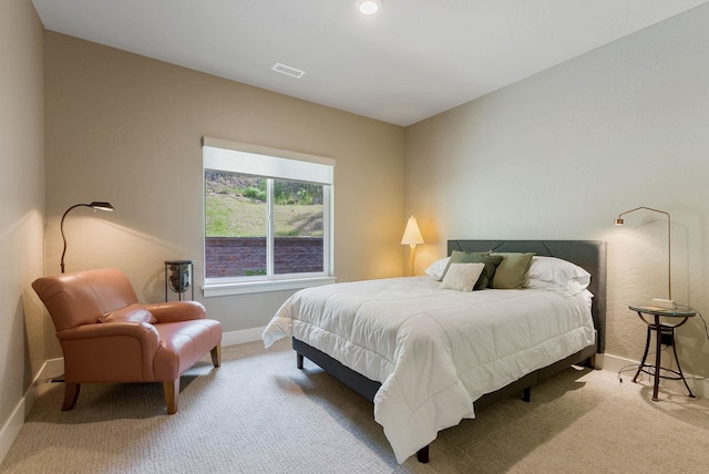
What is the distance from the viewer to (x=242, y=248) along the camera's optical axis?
3680 mm

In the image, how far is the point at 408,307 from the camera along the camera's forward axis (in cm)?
201

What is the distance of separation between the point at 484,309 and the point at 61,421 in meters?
2.73

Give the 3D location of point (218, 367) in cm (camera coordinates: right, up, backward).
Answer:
(-121, -116, -287)

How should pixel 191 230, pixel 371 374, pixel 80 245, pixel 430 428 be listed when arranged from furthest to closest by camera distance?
pixel 191 230, pixel 80 245, pixel 371 374, pixel 430 428

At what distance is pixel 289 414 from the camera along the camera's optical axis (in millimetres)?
2111

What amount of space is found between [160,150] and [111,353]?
193cm

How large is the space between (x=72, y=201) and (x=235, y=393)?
7.04ft

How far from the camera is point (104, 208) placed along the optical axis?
2.73 metres

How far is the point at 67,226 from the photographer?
2.72 meters

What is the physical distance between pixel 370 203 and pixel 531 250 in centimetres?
210

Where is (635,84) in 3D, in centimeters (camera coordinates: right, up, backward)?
(231, 125, -266)

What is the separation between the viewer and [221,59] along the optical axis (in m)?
3.07

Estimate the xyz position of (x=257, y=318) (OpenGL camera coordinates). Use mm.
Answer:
(-1095, -919, -3643)

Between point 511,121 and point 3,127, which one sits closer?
point 3,127

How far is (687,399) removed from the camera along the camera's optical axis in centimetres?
229

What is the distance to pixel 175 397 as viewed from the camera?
6.95 feet

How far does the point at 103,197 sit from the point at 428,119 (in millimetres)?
3880

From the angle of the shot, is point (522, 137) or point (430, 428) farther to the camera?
point (522, 137)

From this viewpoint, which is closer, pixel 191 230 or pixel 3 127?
pixel 3 127

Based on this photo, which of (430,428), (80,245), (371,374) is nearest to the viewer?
(430,428)

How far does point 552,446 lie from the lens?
177 cm

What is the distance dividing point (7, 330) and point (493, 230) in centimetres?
409
